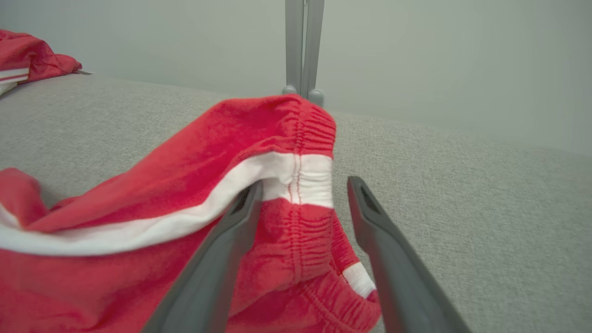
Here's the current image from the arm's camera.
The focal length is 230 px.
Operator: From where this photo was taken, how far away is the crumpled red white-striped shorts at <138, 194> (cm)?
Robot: 10.0
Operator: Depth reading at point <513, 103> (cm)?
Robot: 47.6
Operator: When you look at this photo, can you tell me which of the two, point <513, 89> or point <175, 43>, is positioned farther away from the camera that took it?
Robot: point <175, 43>
